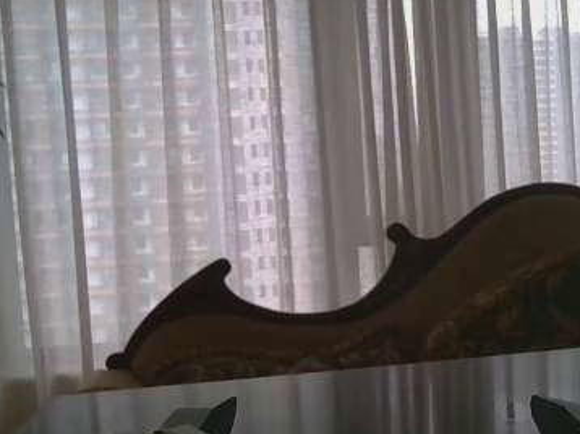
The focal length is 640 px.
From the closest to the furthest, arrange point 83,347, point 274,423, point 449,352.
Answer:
point 274,423, point 449,352, point 83,347

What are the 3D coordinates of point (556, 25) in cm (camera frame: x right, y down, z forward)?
(113.3, -81.8, 266.7)

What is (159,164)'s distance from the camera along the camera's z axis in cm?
248.9

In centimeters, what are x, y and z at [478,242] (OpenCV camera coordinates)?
(59.3, 7.8, 195.8)

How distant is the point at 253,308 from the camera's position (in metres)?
1.931

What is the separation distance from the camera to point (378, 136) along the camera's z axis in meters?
2.576

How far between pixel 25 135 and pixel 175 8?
731 mm

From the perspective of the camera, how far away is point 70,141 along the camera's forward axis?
2.464 meters

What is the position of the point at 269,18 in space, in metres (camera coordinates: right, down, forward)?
(-0.073, -0.766, 2.545)

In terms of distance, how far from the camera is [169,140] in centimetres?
249.6

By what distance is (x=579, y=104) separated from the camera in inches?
104.79

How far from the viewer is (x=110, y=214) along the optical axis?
8.102 ft

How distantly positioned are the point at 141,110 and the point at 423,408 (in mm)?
2146

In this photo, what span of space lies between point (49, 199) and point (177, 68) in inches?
26.90

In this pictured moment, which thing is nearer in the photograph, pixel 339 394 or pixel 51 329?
pixel 339 394

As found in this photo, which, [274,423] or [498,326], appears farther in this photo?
[498,326]

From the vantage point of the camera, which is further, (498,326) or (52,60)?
(52,60)

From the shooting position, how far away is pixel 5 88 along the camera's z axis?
97.41 inches

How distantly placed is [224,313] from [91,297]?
2.550ft

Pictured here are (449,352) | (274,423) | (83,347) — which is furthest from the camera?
(83,347)

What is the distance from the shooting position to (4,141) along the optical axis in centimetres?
246.7

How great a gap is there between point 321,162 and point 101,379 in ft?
3.922

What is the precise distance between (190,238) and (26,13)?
101.0cm
